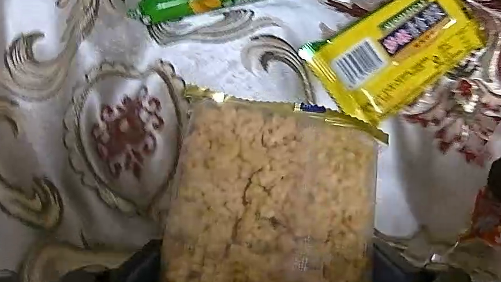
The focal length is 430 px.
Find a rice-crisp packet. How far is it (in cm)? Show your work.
Pixel: (268, 228)
Edges: (162, 220), (371, 256)
Size in pixels = √((371 − 162)² + (256 − 220)²) = 212 px
Actual size ≈ 7.0 cm
Depth = focal length × actual size / size in pixels = 430 × 7.0 / 212 = 14.2 cm
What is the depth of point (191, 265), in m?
0.128
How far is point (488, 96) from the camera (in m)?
0.244
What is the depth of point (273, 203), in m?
0.140
